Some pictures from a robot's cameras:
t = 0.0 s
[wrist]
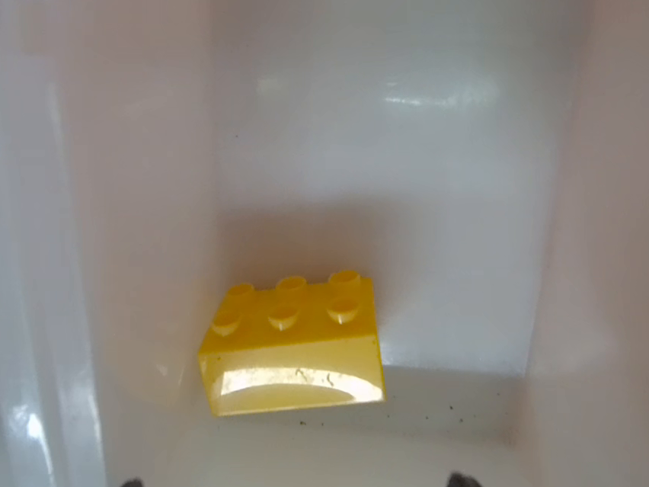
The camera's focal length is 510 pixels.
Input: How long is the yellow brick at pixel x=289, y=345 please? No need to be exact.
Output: Approximately 5 cm
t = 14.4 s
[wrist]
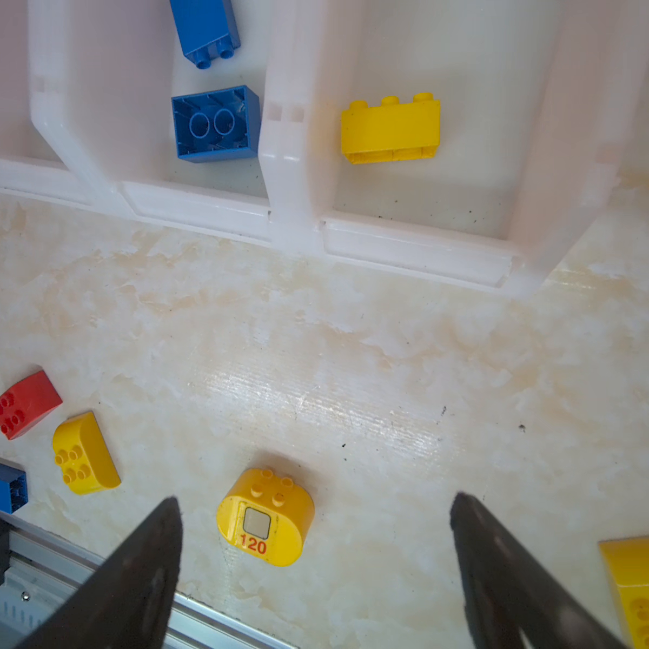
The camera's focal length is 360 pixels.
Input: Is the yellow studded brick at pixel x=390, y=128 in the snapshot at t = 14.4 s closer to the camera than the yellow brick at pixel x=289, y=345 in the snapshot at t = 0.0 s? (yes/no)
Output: No
